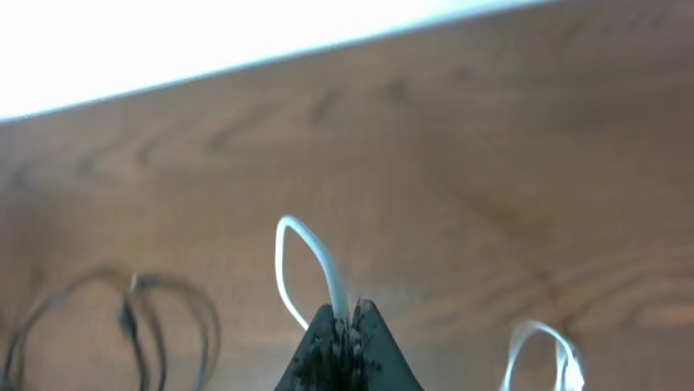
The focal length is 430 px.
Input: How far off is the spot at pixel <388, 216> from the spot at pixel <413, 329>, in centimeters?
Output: 11.6 cm
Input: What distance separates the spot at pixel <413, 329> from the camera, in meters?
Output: 0.425 m
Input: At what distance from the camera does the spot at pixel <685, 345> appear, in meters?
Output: 0.374 m
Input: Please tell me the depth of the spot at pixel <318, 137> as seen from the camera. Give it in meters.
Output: 0.503 m
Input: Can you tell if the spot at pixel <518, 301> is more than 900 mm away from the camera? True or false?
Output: false
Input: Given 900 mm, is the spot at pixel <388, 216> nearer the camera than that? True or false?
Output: true
